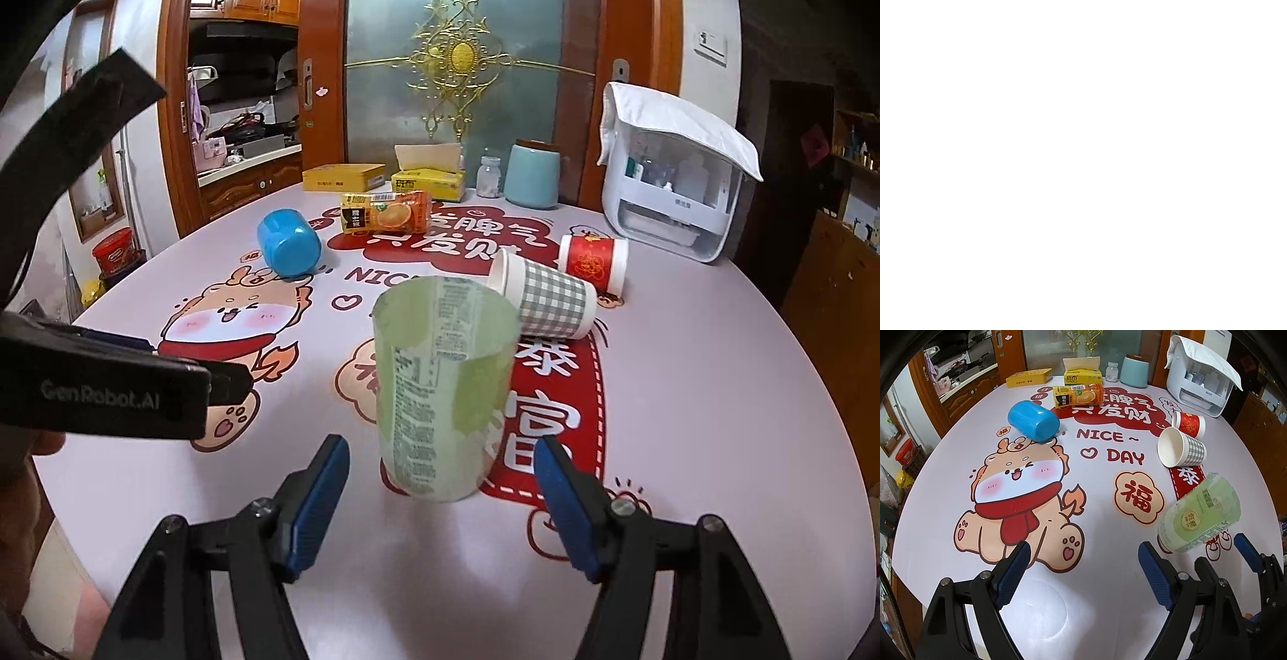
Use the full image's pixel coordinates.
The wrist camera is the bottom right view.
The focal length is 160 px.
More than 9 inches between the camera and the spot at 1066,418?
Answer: yes
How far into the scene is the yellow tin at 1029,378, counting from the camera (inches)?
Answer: Maybe 17.5 inches.
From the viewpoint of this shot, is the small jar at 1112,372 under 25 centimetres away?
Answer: no
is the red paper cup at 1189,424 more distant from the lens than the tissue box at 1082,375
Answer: no
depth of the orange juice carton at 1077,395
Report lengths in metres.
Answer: Roughly 0.307 metres.
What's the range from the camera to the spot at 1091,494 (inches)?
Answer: Roughly 8.8 inches.
